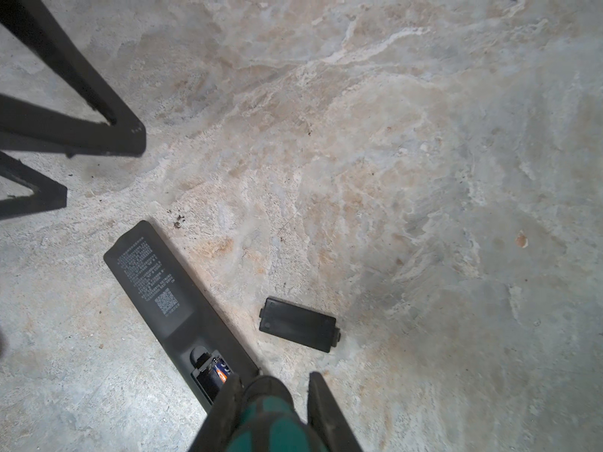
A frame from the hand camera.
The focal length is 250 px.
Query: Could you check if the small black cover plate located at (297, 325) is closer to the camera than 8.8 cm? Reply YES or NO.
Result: NO
